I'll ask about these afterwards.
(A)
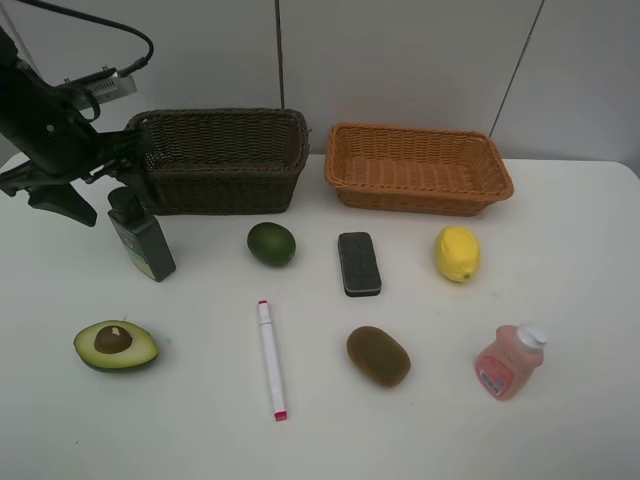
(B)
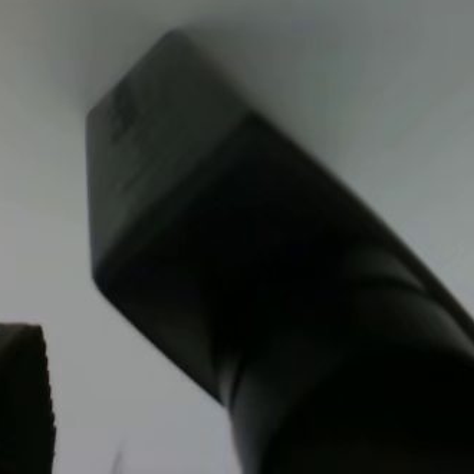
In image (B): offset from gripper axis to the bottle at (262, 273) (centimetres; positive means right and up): -0.9, 0.8
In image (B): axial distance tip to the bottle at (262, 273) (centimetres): 0.6
